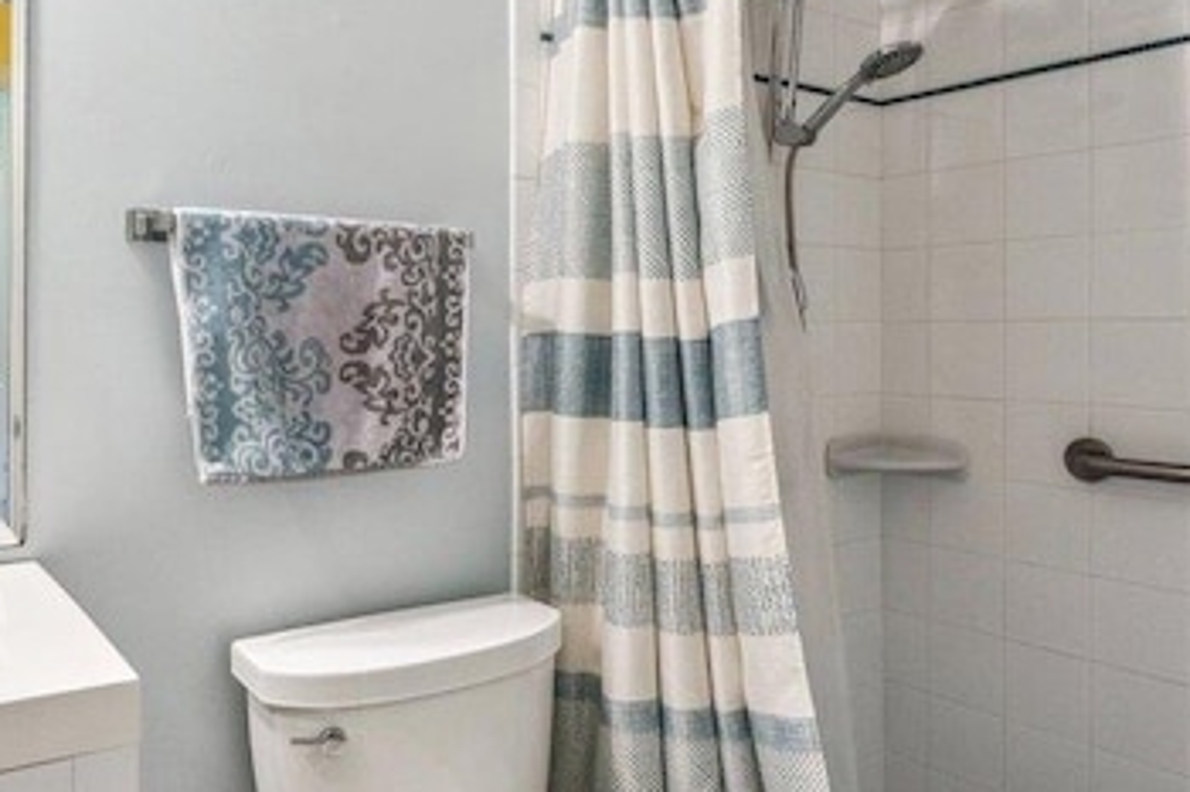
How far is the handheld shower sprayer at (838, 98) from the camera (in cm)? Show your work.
Edge pixels: (771, 100), (921, 58)
Actual size ≈ 28.2 cm
Size in pixels = sqrt((921 - 771)^2 + (100 - 58)^2) = 156 px
Focal length ≈ 1000 px
Distance = focal length * actual size / size in pixels = 1000 * 28.2 / 156 = 180.8 cm
